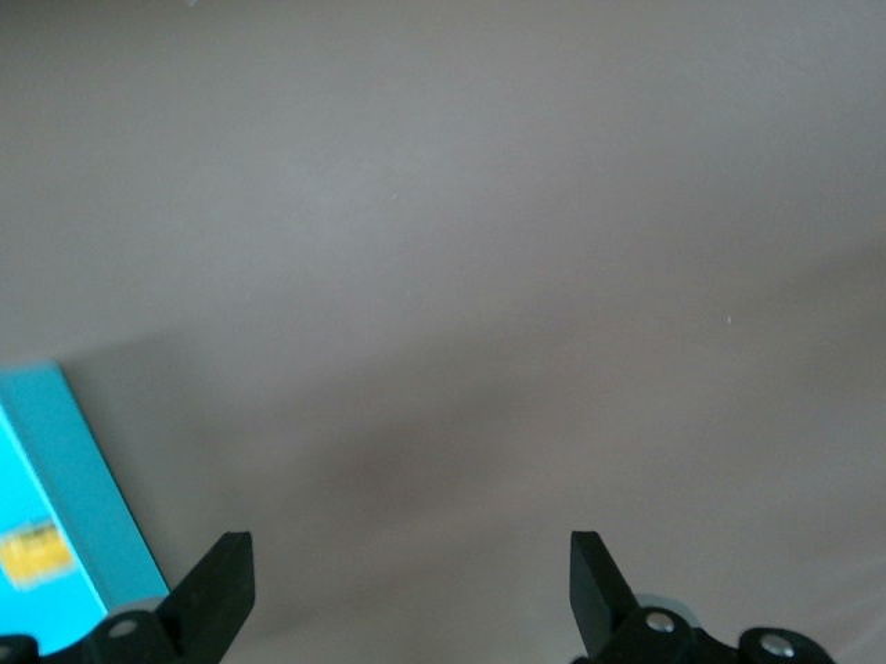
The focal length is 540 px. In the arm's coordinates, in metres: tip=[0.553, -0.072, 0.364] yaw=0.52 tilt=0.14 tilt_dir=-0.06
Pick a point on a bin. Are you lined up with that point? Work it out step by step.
Bin: pixel (61, 455)
Going straight down, the gripper lands at: (392, 341)
Gap right in the picture ~ -0.279 m
Gap up in the picture ~ -0.075 m
Picture right, in the arm's axes = (cos(yaw), sin(yaw)) = (cos(0.52), sin(0.52)) = (0.868, 0.497)
Picture up, in the arm's axes = (-sin(yaw), cos(yaw)) = (-0.497, 0.868)
Move = gap right * picture right + gap up * picture up = -0.279 * (0.868, 0.497) + (-0.075) * (-0.497, 0.868) = (-0.205, -0.204) m
Target = tip + move = (0.553, -0.072) + (-0.205, -0.204) = (0.348, -0.276) m
Length of the move = sqrt((-0.205)**2 + (-0.204)**2) = 0.289 m
Lined up (within 0.02 m)? 0.289 >= 0.02, so no
